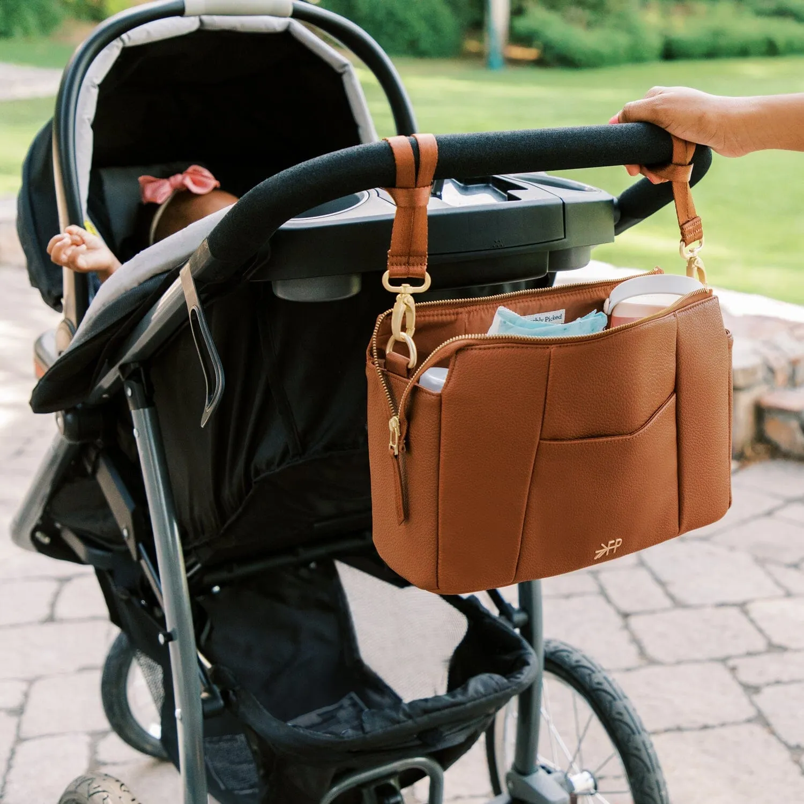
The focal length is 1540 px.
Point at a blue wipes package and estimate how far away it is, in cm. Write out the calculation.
Location: (545, 324)
Opposite edges: (491, 324), (605, 324)
Span in pixels = 605 - 491 = 114 px
Actual span ≈ 10.5 cm
Depth = focal length · actual span / span in pixels = 1540 · 10.5 / 114 = 141.8 cm
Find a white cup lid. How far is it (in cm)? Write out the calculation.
Location: (651, 288)
Opposite edges: (605, 300), (697, 280)
Span in pixels = √((697 - 605)² + (300 - 280)²) = 94 px
Actual span ≈ 9.0 cm
Depth = focal length · actual span / span in pixels = 1540 · 9.0 / 94 = 147.4 cm
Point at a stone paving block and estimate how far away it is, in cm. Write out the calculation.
Location: (696, 633)
Opposite edges: (633, 633), (764, 637)
Span in pixels = √((764 - 633)² + (637 - 633)²) = 131 px
Actual span ≈ 22.2 cm
Depth = focal length · actual span / span in pixels = 1540 · 22.2 / 131 = 261.0 cm
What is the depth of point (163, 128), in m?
2.31
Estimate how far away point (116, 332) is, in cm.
156.1
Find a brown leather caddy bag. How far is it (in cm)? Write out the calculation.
Location: (540, 421)
Opposite edges: (370, 427), (730, 408)
Span in pixels = √((730 - 370)² + (427 - 408)²) = 361 px
Actual span ≈ 32.2 cm
Depth = focal length · actual span / span in pixels = 1540 · 32.2 / 361 = 137.4 cm
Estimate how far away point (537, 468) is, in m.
1.36
